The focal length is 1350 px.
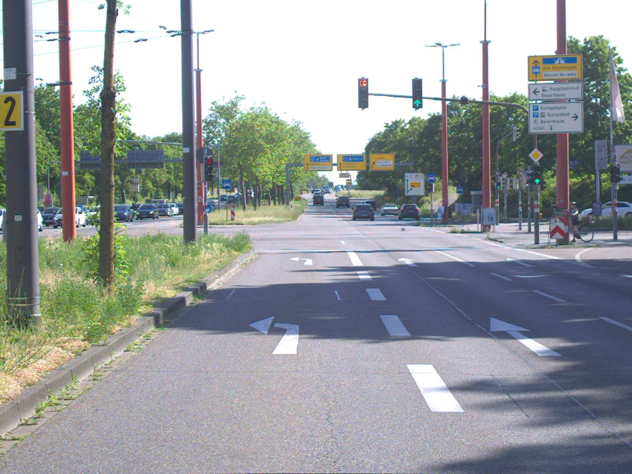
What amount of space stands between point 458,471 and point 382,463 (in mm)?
488

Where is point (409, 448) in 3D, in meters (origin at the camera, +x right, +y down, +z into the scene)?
(0.60, 1.35, 8.67)

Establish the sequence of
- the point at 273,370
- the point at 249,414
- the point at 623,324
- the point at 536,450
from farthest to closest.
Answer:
1. the point at 623,324
2. the point at 273,370
3. the point at 249,414
4. the point at 536,450

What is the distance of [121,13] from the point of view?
1924 centimetres

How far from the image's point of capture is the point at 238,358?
13.7 meters

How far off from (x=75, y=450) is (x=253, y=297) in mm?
14124

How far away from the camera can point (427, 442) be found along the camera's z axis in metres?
8.91

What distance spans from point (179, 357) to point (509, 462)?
6006 mm

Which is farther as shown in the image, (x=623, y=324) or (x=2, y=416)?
(x=623, y=324)

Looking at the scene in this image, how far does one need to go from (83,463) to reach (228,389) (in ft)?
11.2

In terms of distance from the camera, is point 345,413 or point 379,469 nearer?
point 379,469

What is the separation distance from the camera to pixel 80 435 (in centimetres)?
890

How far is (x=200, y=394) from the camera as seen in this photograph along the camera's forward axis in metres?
11.0

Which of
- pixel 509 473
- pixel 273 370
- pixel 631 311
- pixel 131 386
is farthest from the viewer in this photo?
pixel 631 311

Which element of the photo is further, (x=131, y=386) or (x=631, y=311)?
(x=631, y=311)

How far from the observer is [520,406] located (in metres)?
10.7

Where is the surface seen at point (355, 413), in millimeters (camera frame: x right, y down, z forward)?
(292, 1305, 10082)

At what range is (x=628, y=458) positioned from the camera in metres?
8.47

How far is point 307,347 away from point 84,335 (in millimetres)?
2520

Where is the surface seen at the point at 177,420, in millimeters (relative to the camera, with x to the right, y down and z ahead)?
(-994, 1300, 9679)

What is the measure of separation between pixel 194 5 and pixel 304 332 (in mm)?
16827

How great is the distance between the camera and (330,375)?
12419 mm

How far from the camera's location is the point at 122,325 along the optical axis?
569 inches
